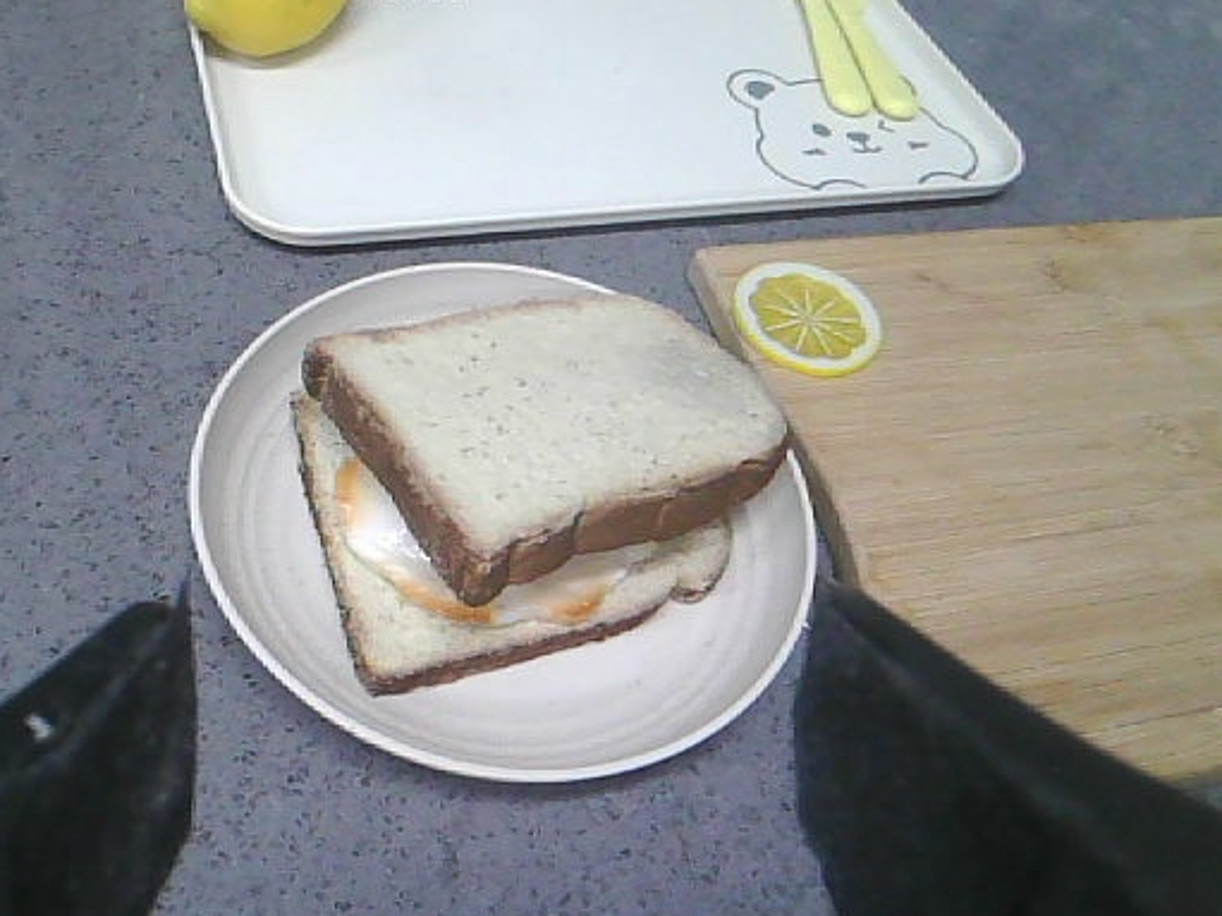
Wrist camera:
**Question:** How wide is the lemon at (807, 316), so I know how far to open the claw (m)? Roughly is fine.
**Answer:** 0.06 metres wide.

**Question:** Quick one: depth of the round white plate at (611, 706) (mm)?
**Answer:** 351 millimetres.

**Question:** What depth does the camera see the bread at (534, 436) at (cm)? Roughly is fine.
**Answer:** Maybe 35 centimetres.

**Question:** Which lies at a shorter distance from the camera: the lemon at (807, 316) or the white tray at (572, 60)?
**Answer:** The lemon is the nearer one.

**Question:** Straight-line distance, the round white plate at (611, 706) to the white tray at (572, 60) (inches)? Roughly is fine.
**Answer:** Roughly 14 inches in a straight line.

